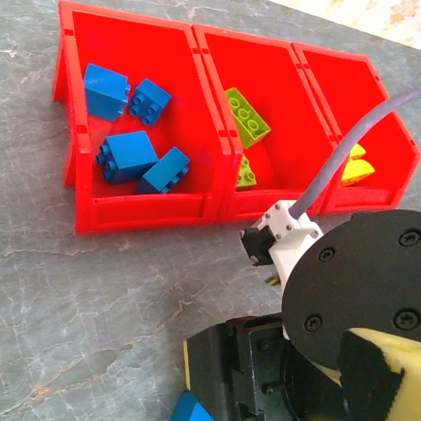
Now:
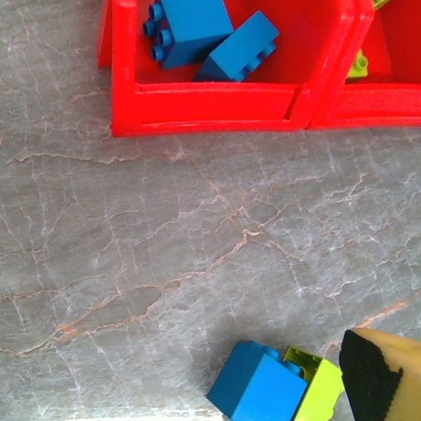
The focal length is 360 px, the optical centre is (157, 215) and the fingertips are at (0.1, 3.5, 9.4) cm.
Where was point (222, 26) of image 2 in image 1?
[150, 157]
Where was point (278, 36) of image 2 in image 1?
[190, 162]
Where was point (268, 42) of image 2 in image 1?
[183, 166]
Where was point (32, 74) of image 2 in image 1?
[15, 193]
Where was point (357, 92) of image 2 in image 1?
[246, 196]
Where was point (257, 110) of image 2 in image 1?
[179, 211]
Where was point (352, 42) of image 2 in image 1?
[233, 166]
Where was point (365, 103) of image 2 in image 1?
[254, 203]
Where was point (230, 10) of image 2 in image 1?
[156, 147]
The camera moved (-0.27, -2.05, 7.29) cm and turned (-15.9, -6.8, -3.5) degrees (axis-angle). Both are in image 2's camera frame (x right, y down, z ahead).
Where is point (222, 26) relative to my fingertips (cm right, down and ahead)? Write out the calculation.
In image 1: (150, 157)
Lens distortion: small, but the shift is too small to rely on once the turn is undone
Depth ≈ 20.8 cm
Right of the camera = (x − centre x) × depth ÷ focal length = (222 − 157) × 20.8 ÷ 360 = 3.8 cm
Down from the camera = (y − centre y) × depth ÷ focal length = (26 − 215) × 20.8 ÷ 360 = -10.9 cm
Offset = (right, down, depth) − fingertips = (3.8, -10.9, 20.8) − (0.1, 3.5, 9.4) = (3.7, -14.4, 11.4) cm
Between the fingers? no
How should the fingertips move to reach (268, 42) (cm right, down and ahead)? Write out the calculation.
In image 1: (183, 166)
Lens distortion: small
With the camera's turn undone = (183, 166) rotated by (15.9, 6.8, 3.5) degrees = (237, 59)
Parallax in x = 237 − 268 = -31 px
Pixels from centre = 237 − 157 = 80 px
Depth = (focal length × move right − pixels from centre × move ahead) ÷ parallax = (360 × (-0.27) − 80 × 7.29) ÷ (-31) = (-97.2 − 583.2) ÷ (-31) = -680.4 ÷ (-31) = 21.9 cm
Right of the camera = (x − centre x) × depth ÷ focal length = (268 − 157) × 21.9 ÷ 360 = 6.8 cm
Down from the camera = (y − centre y) × depth ÷ focal length = (42 − 215) × 21.9 ÷ 360 = -10.5 cm
Offset = (right, down, depth) − fingertips = (6.8, -10.5, 21.9) − (0.1, 3.5, 9.4) = (6.7, -14.0, 12.5) cm
Between the fingers? no
